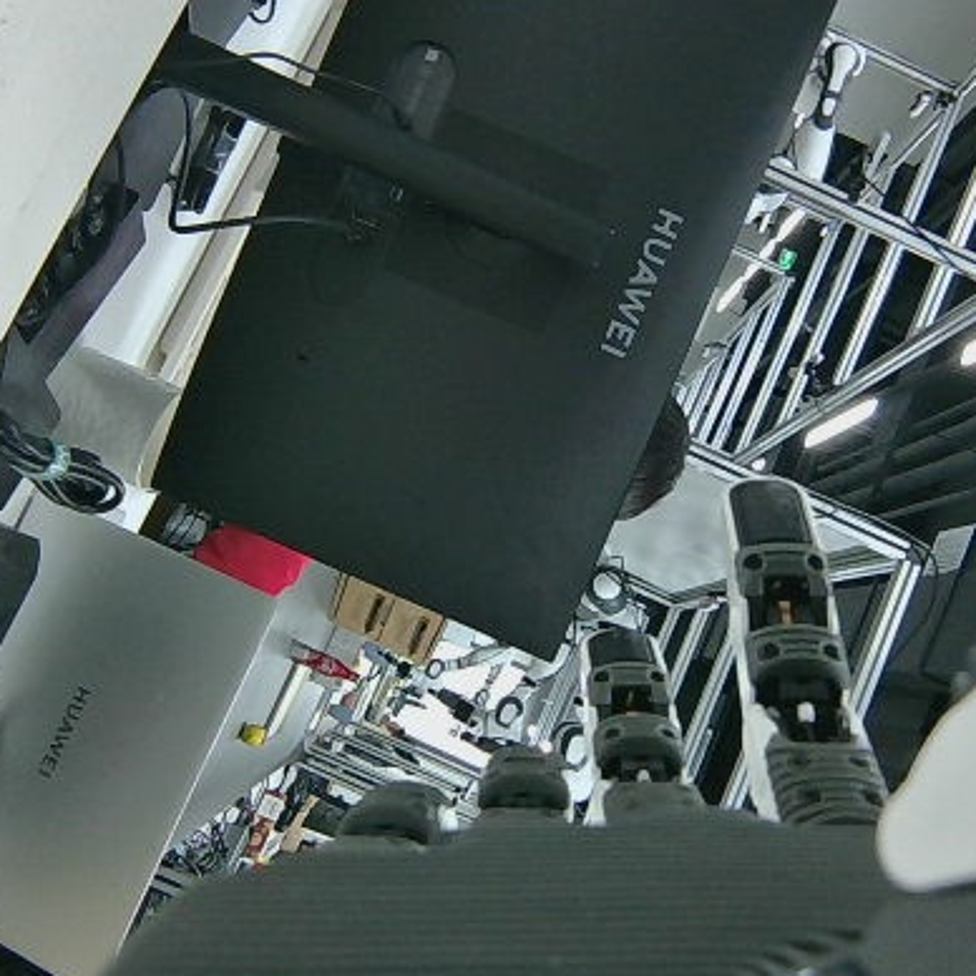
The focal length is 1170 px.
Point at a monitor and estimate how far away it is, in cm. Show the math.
Location: (428, 391)
Edges: (297, 135), (700, 312)
Size in the image = sqrt((700 - 297)^2 + (312 - 135)^2) = 440 px
True size ≈ 28.9 cm
Depth = focal length * true size / size in the image = 1170 * 28.9 / 440 = 76.8 cm
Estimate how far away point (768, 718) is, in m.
0.211
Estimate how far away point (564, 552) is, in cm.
80.3
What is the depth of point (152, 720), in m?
0.865
